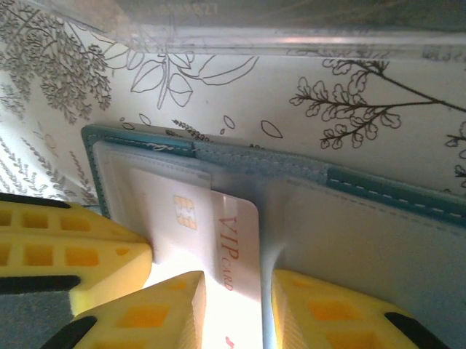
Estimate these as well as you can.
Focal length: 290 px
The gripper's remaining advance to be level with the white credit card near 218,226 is 0.9 centimetres.
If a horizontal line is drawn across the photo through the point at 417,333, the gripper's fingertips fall above it.
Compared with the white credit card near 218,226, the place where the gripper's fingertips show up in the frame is lower.
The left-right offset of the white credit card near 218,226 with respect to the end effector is 0.7 centimetres left.
